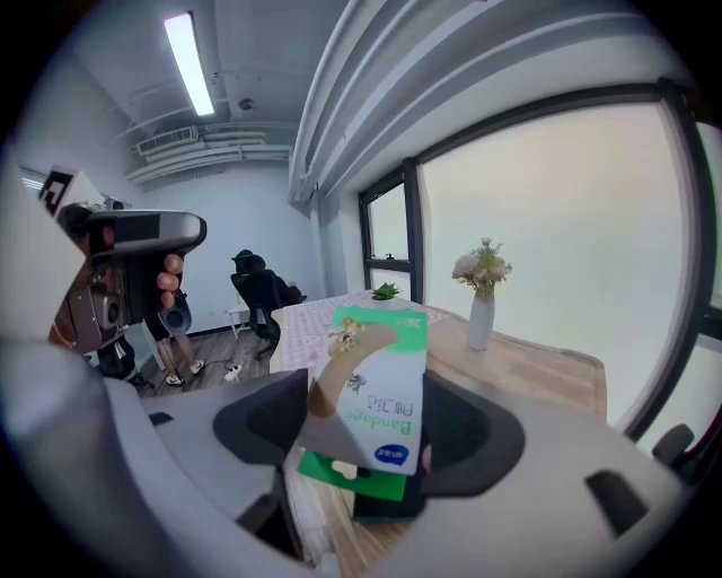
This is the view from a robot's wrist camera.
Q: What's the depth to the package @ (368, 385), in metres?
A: 0.09 metres
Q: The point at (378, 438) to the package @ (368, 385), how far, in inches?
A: 1 inch
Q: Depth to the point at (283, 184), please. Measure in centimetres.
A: 243 centimetres
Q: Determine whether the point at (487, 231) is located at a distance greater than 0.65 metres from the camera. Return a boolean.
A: True
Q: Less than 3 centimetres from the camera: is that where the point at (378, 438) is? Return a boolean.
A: False
